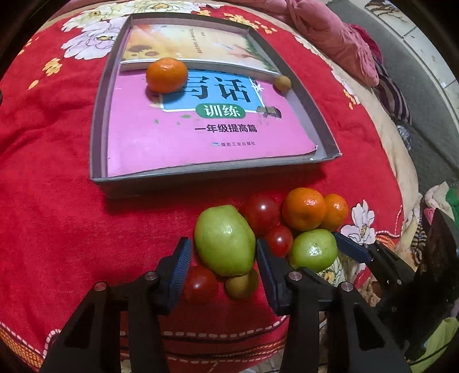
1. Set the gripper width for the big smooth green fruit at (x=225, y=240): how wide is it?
4.0 centimeters
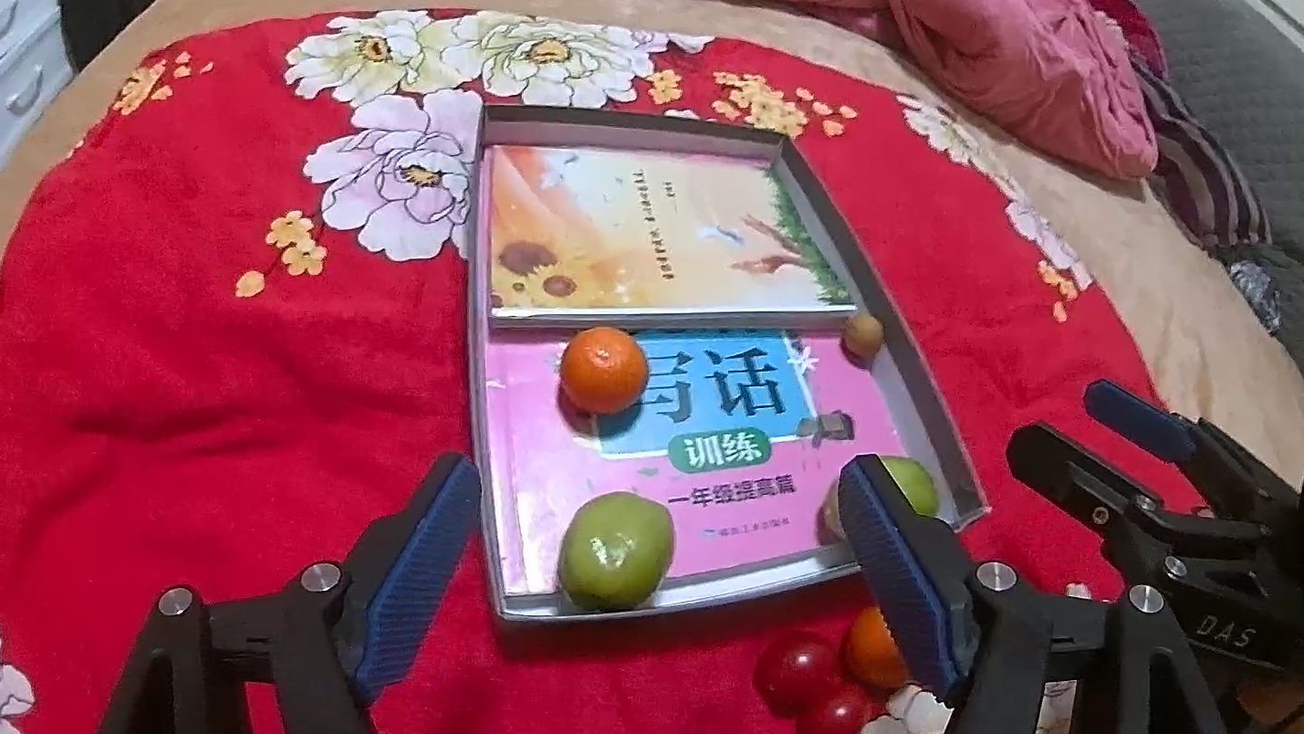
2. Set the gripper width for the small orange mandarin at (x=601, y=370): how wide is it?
3.9 centimeters
